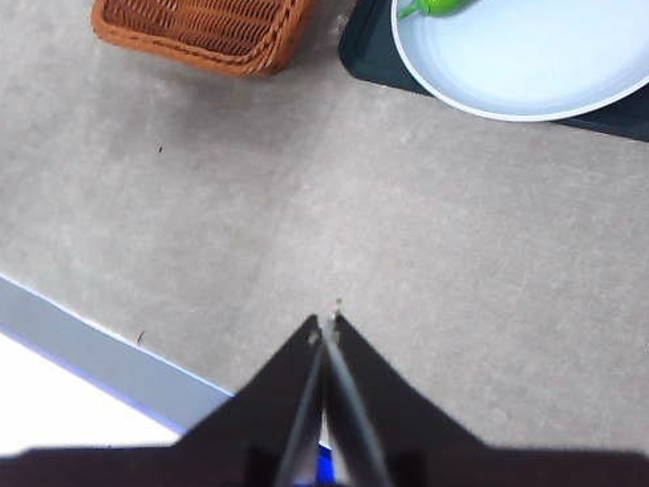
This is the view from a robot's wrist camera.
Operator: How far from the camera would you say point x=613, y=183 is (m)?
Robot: 0.367 meters.
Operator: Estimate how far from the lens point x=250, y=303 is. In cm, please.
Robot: 44.0 centimeters.
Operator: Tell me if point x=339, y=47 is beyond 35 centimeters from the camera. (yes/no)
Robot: Yes.
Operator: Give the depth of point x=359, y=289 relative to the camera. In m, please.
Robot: 0.411 meters.
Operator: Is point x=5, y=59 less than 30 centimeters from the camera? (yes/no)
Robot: No.
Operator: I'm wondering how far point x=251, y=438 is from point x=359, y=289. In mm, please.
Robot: 330 millimeters.
